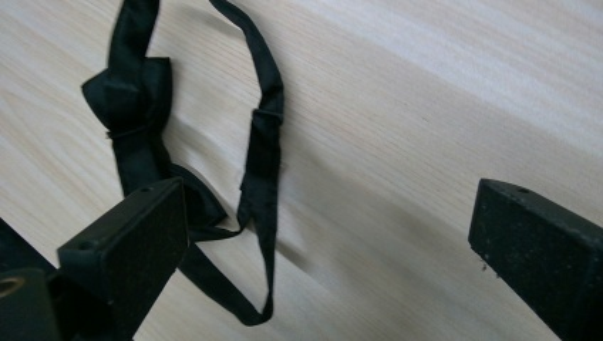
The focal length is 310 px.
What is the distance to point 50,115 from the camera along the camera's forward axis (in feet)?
0.596

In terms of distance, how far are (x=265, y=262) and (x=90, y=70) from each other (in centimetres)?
14.7

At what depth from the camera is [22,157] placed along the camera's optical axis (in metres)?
0.187

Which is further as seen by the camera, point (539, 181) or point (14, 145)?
point (14, 145)

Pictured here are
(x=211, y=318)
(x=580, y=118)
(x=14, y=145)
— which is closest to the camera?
(x=580, y=118)

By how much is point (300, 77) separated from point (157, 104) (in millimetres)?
74

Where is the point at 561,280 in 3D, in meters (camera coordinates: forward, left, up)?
(0.065, -0.055, -0.023)

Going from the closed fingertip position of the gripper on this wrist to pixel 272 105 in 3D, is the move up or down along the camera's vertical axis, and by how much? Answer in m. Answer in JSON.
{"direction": "up", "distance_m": 0.035}

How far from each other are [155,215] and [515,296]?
134mm

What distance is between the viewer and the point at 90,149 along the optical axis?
173 millimetres

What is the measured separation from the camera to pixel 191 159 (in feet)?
0.515

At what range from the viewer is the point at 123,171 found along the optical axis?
0.427 feet

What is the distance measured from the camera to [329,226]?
0.460 ft

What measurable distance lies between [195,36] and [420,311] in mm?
168

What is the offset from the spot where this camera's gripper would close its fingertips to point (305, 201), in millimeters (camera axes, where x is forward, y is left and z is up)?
(31, 7, -8)

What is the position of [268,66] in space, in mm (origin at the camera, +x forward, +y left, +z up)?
(141, 15, 48)

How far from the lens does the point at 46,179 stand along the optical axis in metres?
0.181

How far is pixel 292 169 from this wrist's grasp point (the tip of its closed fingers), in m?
0.036

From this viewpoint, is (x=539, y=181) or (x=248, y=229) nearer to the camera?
(x=539, y=181)

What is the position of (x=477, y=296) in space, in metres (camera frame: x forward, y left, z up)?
(0.125, -0.071, -0.051)

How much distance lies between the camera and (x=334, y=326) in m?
0.139

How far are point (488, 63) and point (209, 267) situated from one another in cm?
15.2

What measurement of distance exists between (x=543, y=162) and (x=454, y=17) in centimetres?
6.8

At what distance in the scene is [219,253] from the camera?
15.4 centimetres

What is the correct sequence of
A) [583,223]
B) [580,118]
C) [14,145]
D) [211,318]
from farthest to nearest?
[14,145], [211,318], [580,118], [583,223]

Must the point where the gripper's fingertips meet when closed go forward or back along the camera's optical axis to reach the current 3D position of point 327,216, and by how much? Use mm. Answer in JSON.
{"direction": "forward", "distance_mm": 28}

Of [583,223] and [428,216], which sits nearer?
[583,223]
